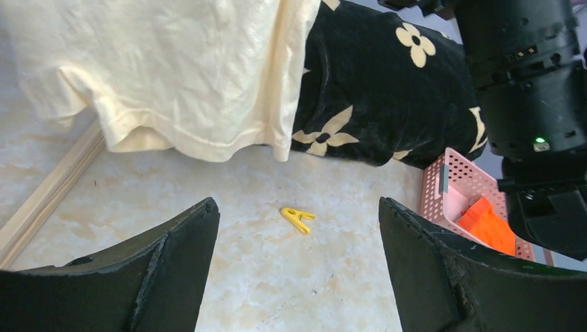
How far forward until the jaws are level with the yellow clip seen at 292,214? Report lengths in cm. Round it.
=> 17 cm
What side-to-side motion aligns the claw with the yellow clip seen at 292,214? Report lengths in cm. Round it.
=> 1 cm to the left
